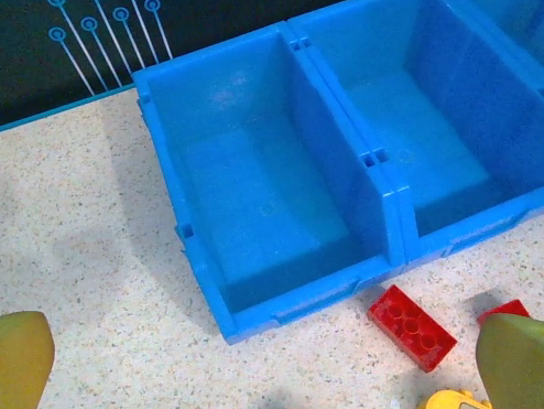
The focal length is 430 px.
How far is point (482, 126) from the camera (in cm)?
41.1
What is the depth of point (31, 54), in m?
0.485
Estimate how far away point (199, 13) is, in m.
0.514
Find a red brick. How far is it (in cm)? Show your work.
Position in the image: (410, 326)
Opposite edges: (396, 344), (425, 313)
Apparent size = √((425 − 396)² + (344 − 313)²) = 42 px
Physical size ≈ 3.5 cm
Distance from the camera = focal length × physical size ÷ apparent size = 430 × 3.5 ÷ 42 = 35.8 cm
